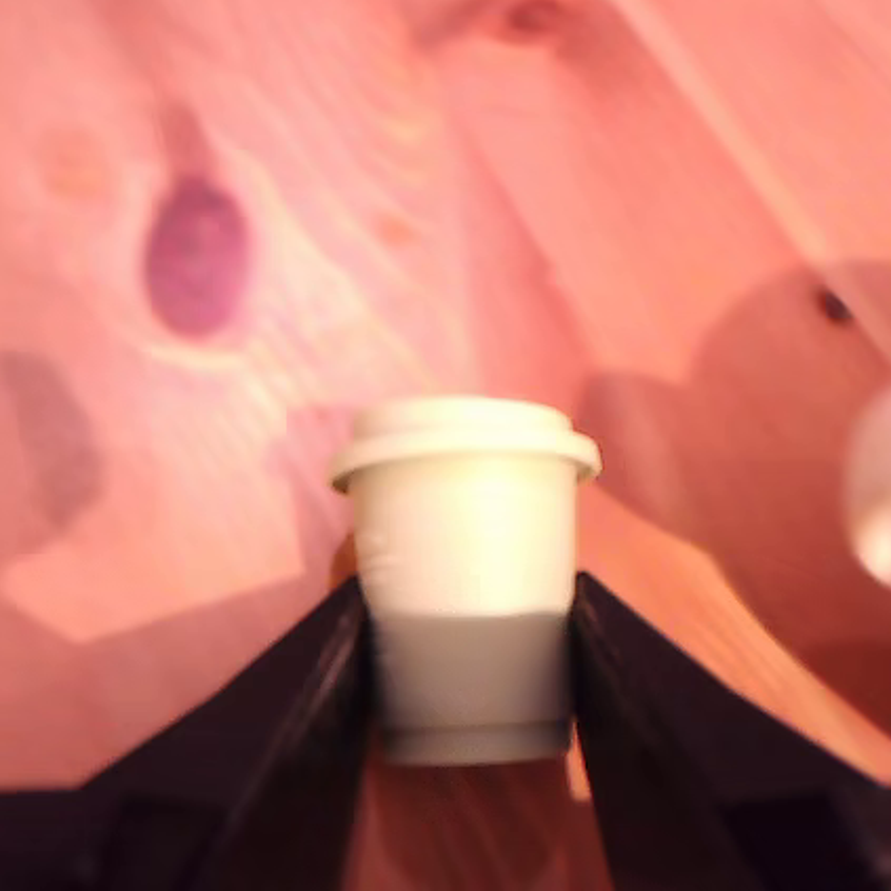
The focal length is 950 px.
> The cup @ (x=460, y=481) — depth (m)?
0.115 metres.
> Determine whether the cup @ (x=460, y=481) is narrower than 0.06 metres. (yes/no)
Yes.
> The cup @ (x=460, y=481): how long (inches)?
1.7 inches.
